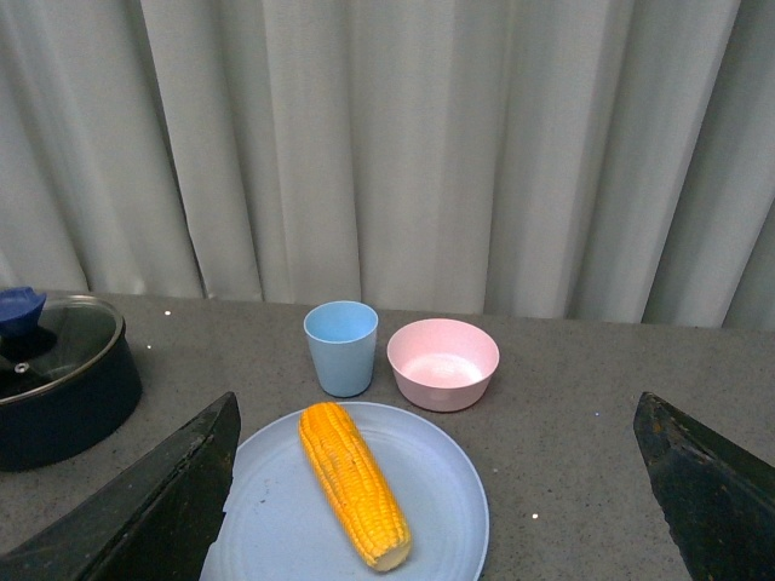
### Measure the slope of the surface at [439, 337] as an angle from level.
68 deg

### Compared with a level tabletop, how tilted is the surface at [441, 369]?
5 deg

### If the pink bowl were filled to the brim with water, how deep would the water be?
4.1 centimeters

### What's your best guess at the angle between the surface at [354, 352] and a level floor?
79 deg

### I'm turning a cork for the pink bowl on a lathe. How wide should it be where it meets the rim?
11.1 centimeters

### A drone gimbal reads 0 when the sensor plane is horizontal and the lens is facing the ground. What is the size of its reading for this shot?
60 deg

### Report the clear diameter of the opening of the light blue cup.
7.0 centimeters

